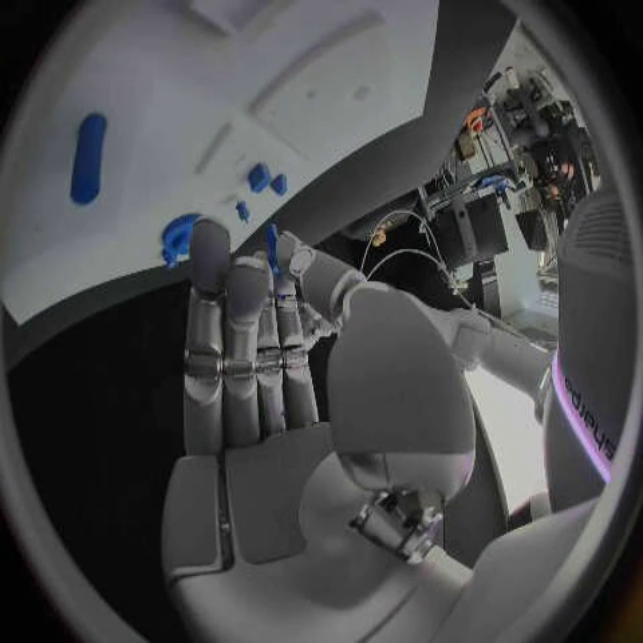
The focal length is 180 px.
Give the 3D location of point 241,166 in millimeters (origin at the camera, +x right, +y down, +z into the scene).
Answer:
(-75, -126, 149)

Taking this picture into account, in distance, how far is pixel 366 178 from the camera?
0.33 m

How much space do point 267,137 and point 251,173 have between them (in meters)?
0.04

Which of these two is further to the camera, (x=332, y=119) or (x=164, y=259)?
(x=164, y=259)

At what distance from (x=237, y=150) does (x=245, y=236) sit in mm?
213

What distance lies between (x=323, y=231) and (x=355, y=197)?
0.20 m

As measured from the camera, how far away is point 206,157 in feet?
0.38

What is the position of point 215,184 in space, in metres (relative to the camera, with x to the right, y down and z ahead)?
(-0.106, -0.115, 0.151)

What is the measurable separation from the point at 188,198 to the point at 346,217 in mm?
519

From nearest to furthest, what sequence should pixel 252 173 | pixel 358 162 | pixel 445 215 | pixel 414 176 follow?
1. pixel 252 173
2. pixel 358 162
3. pixel 414 176
4. pixel 445 215

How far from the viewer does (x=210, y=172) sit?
13.3 centimetres

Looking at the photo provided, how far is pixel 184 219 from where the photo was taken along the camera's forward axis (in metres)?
0.16

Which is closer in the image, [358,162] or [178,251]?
[178,251]

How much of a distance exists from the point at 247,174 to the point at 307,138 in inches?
2.84

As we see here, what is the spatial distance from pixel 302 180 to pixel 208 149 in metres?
0.15

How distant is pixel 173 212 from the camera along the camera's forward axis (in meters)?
0.14

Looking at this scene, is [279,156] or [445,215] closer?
[279,156]

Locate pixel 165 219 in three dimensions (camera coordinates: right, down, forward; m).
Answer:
(-0.164, -0.089, 0.144)

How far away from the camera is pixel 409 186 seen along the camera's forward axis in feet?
1.60

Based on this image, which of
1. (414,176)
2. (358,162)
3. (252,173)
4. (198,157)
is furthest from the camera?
(414,176)

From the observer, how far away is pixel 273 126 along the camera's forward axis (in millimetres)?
122

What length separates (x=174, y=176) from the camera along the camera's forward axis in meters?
0.11

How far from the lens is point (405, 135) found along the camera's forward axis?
0.686 feet
